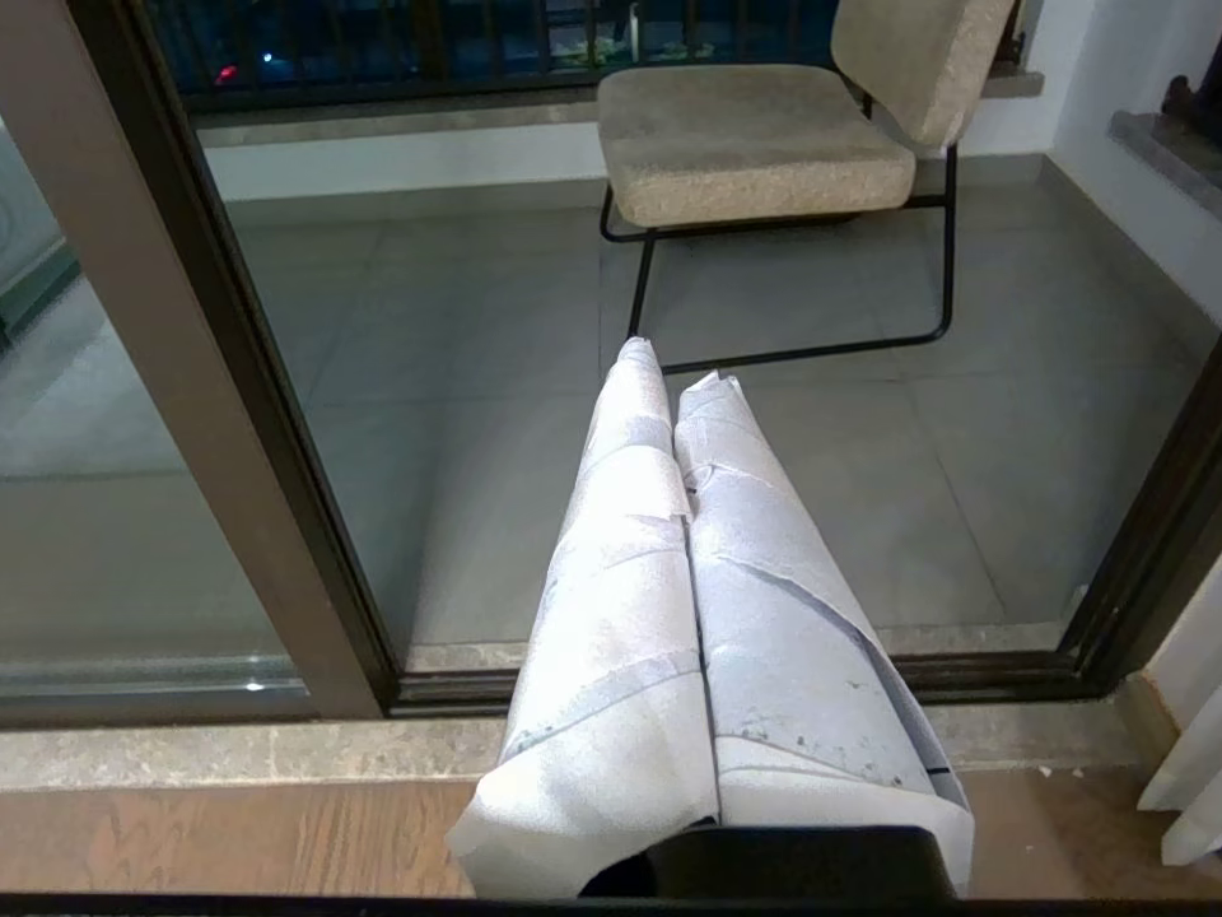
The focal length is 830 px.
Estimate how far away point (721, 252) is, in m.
1.984
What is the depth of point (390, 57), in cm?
213.4
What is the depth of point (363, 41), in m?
2.103
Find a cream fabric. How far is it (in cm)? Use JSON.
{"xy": [742, 142], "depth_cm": 152.4}
